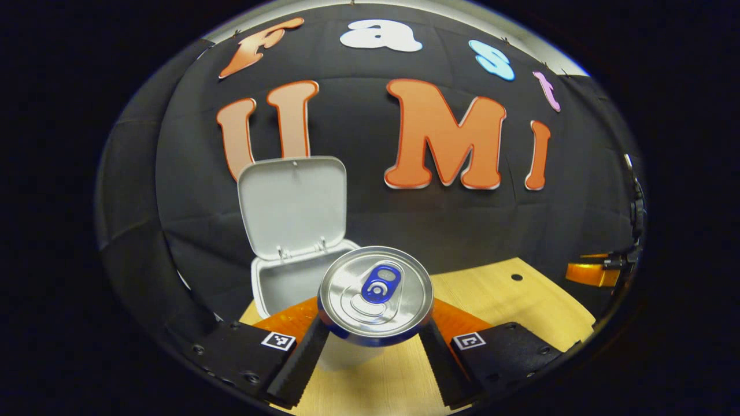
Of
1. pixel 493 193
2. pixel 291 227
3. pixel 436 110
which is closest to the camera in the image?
pixel 291 227

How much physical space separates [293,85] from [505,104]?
2.010ft

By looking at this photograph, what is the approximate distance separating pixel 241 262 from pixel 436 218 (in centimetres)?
68.5

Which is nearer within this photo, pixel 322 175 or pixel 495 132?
pixel 322 175

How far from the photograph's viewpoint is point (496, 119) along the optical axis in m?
0.38

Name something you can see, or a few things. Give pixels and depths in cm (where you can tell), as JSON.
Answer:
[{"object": "open bin", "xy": [289, 277], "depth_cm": 34.7}, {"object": "can", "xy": [376, 294]}]

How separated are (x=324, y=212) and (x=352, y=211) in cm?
12.1

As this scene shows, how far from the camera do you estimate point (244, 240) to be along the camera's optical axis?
492 millimetres

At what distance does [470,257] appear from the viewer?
61.5 centimetres

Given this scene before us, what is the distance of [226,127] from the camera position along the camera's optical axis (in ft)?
1.17

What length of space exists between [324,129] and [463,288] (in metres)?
0.72

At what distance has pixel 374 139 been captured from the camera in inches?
15.86

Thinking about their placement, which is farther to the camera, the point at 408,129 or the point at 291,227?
the point at 408,129

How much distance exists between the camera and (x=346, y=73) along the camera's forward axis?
1.094 ft

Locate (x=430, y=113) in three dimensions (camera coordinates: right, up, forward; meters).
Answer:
(0.145, 0.273, 0.376)

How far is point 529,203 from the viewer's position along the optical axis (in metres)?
0.53

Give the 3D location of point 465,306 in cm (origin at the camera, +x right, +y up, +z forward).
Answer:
(30.8, -35.0, 47.7)

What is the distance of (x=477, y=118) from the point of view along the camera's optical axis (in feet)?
1.25
